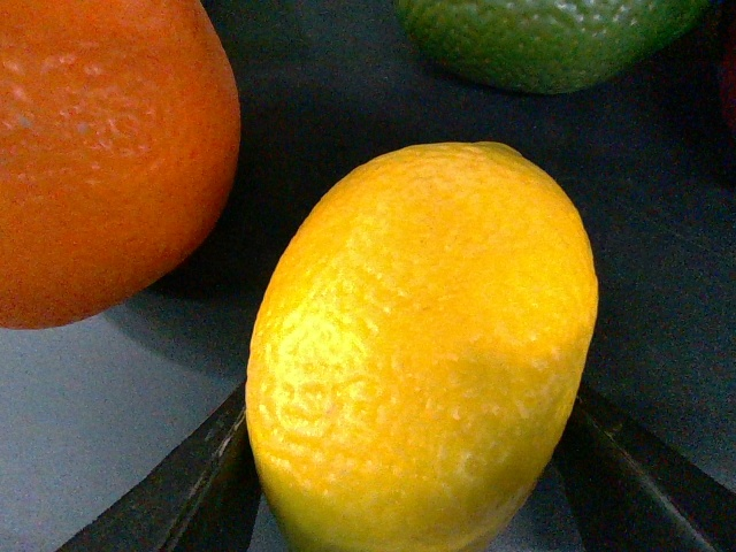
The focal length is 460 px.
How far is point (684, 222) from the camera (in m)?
0.126
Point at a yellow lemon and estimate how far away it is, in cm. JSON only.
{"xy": [427, 357], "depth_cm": 6.4}
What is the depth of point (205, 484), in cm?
6.6
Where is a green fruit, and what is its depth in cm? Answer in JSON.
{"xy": [541, 41], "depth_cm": 9.5}
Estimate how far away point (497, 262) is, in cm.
6.7
